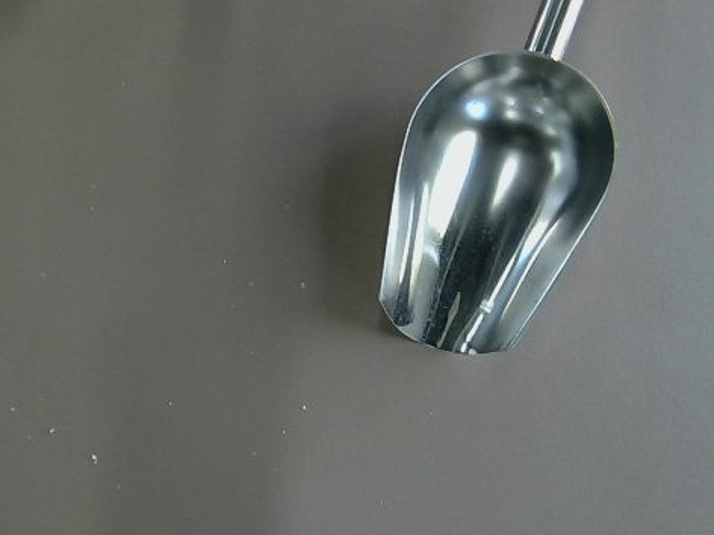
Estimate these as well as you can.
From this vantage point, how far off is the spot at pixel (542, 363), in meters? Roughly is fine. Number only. 0.36
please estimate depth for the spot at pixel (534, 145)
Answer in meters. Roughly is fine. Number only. 0.34
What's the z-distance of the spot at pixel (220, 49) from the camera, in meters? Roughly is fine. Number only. 0.37
